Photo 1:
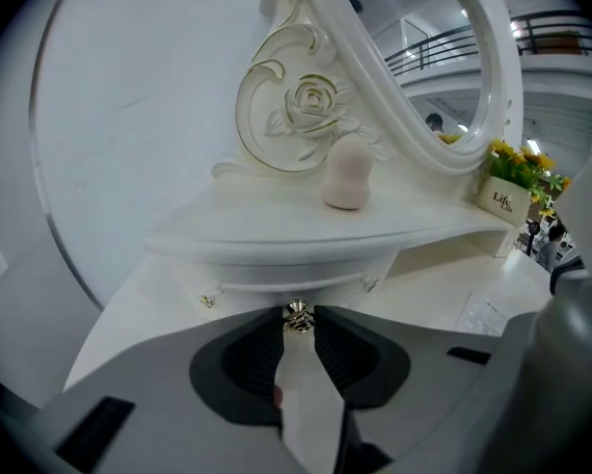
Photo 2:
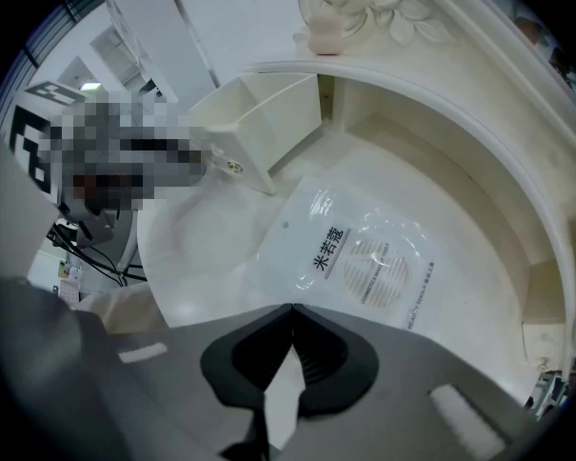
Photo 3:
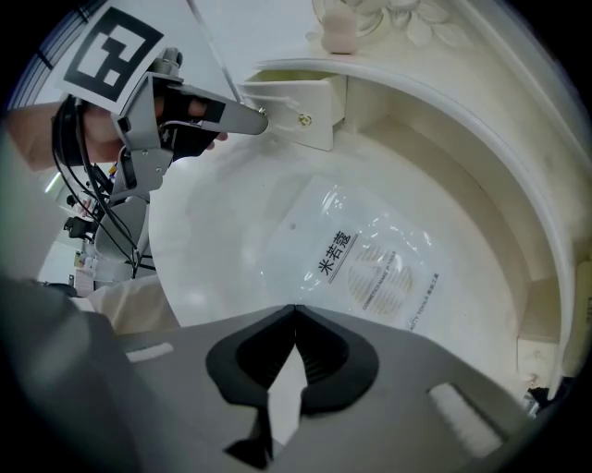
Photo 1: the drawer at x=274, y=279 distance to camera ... 9.8 cm
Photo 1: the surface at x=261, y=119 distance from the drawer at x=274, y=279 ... 16.2 cm
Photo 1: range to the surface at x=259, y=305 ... 10.7 cm
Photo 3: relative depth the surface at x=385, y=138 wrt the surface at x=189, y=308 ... 2.6 cm
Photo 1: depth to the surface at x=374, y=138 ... 17.2 cm
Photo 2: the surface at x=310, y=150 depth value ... 15.6 cm
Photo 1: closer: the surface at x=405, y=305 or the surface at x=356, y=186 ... The surface at x=356, y=186
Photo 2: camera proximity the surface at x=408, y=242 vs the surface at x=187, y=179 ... The surface at x=408, y=242
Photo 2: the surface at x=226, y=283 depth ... 11.5 cm
